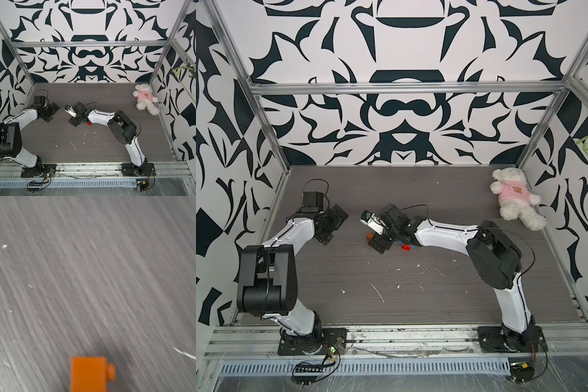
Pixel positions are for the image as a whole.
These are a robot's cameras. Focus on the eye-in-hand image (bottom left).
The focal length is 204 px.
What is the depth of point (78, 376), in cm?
10.8
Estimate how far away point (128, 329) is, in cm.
15.0
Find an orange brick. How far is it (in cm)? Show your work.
Location: (88, 389)
Opposite edges: (70, 389), (107, 390)
Apparent size = √((107 - 70)² + (390 - 389)²) = 37 px
True size ≈ 1.9 cm
Depth = focal length × true size / apparent size = 204 × 1.9 / 37 = 10.5 cm
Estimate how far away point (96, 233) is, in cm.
16.6
